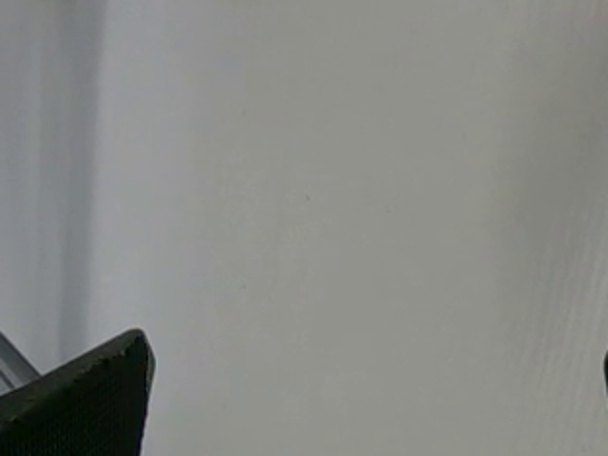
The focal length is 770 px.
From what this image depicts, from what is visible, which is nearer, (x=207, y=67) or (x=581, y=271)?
(x=581, y=271)

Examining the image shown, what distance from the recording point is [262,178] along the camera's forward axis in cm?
39.9

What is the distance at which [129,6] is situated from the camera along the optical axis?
51.2 centimetres

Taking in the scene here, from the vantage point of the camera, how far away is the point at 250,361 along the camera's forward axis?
40.6cm

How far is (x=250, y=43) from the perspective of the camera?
15.82 inches

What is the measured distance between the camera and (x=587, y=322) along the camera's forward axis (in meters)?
0.243

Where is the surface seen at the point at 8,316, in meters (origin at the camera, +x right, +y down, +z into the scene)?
(-0.283, 0.084, 0.737)

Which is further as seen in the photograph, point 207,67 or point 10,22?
point 10,22

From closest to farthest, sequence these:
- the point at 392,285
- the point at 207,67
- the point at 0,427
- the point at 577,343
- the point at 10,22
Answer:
the point at 0,427 → the point at 577,343 → the point at 392,285 → the point at 207,67 → the point at 10,22

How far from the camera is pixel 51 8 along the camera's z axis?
0.618 m

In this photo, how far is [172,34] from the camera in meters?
0.469

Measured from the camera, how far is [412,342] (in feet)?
1.017

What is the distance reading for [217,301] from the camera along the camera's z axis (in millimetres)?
435

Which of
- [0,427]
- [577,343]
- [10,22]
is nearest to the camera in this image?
[0,427]

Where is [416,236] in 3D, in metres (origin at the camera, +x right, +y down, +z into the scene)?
(0.046, 0.003, 0.309)

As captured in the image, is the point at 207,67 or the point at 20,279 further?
the point at 20,279

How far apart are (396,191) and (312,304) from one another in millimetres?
78

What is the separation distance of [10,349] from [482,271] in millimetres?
573

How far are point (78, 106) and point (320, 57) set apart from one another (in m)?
0.289

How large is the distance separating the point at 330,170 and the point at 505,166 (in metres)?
0.103

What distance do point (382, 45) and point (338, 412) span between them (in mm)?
166

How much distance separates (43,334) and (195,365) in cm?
25.9

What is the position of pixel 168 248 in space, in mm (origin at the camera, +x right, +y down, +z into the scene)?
(-85, 12, 480)
